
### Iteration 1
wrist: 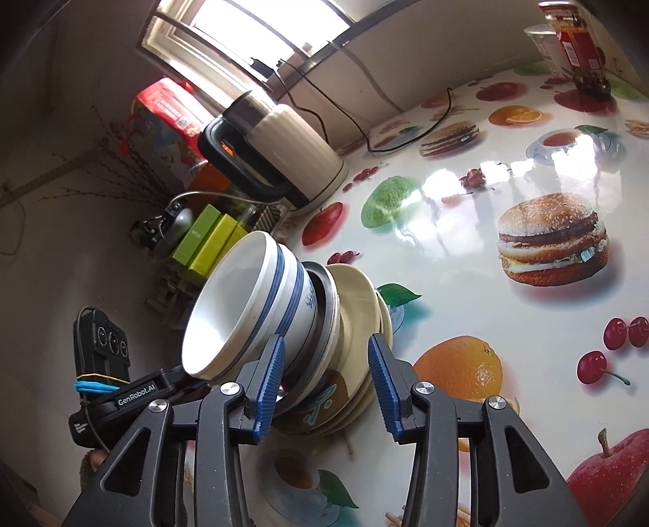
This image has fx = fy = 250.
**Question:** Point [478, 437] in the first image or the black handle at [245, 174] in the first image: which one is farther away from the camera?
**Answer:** The black handle at [245, 174] in the first image

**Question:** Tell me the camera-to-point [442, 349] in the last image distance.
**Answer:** 147 mm


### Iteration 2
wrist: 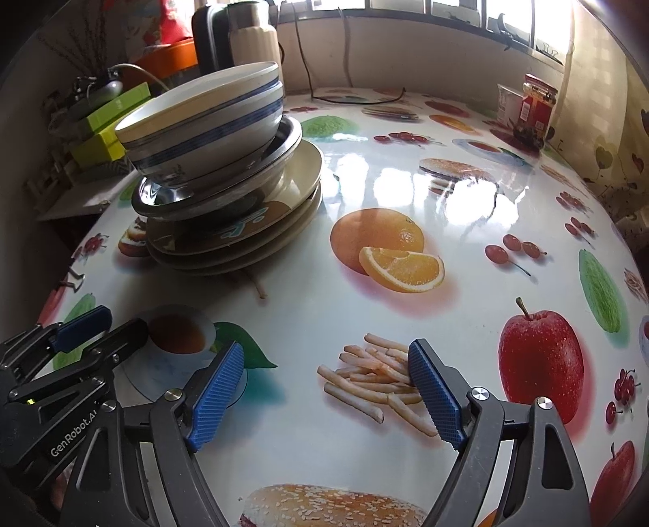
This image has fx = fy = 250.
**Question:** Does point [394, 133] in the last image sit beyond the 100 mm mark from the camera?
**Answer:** Yep

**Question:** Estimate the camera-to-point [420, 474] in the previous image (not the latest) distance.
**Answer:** 44 mm


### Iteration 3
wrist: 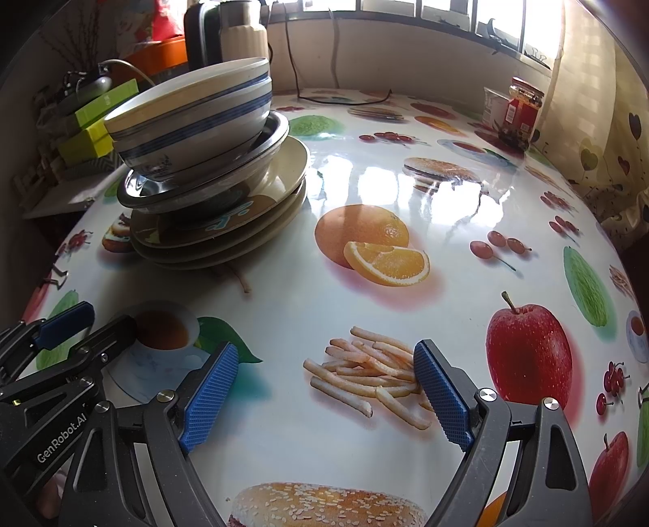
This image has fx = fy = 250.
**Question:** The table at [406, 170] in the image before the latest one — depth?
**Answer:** 218 mm

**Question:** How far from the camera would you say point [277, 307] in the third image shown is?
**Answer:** 136 mm

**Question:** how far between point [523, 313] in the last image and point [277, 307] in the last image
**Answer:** 159 mm

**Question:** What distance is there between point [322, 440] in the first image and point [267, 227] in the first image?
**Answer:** 470 mm

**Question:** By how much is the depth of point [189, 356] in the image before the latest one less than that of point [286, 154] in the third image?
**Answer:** 53 mm

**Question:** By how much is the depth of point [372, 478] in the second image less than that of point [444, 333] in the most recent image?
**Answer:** 39 mm

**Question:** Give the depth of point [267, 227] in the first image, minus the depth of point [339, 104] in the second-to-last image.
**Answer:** 179 mm

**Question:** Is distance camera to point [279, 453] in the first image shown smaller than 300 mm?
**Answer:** Yep

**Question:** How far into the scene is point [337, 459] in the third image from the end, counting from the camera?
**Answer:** 148 mm

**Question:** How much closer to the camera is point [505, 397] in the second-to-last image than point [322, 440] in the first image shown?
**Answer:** 71 mm

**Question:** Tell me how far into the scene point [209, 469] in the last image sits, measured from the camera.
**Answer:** 82 mm

